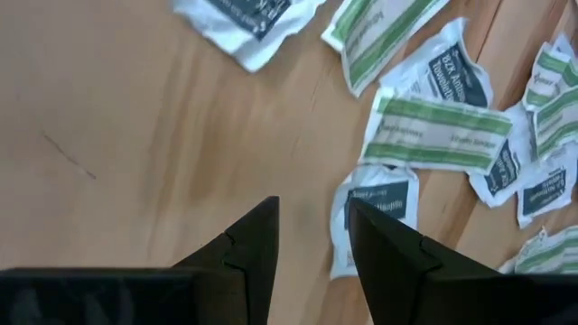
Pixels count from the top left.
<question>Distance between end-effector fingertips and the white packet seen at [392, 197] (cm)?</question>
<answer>5.3 centimeters</answer>
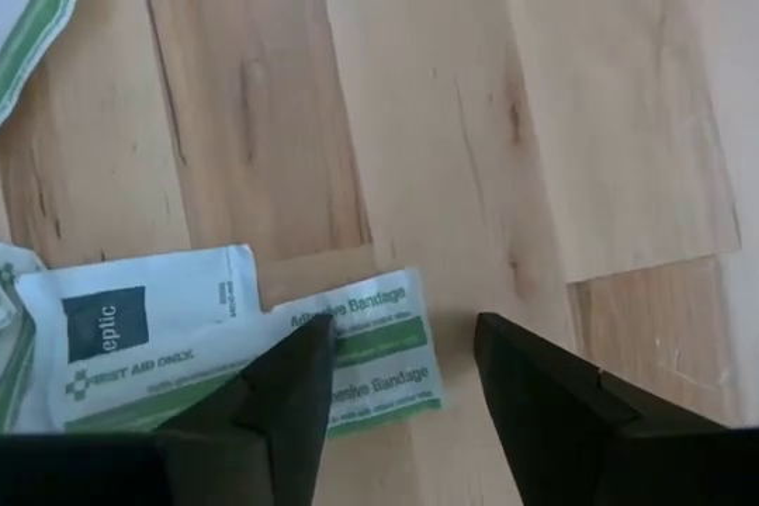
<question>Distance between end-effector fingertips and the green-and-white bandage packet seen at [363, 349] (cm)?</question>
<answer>1.4 centimeters</answer>
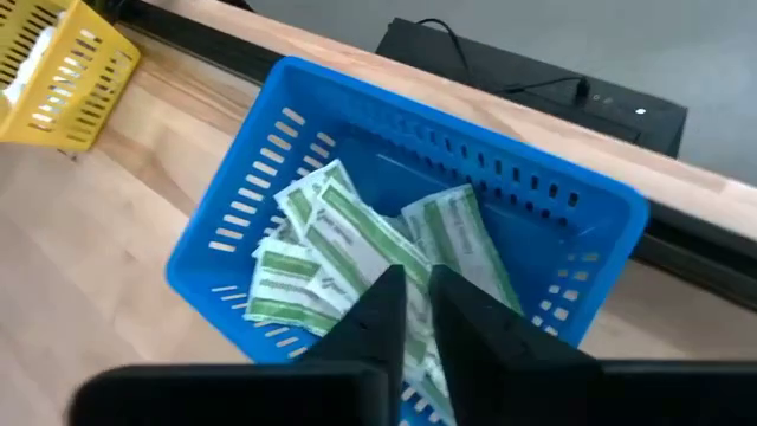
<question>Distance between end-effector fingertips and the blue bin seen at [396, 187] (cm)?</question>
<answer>9.2 centimeters</answer>
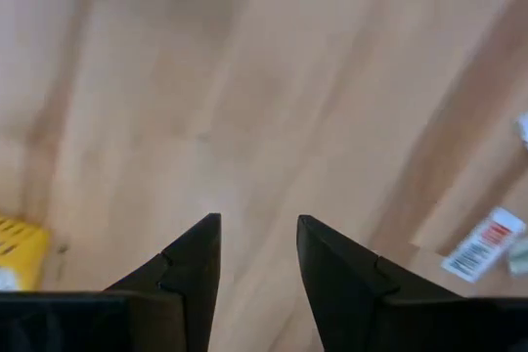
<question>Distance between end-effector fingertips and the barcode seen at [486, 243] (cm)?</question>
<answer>23.7 centimeters</answer>
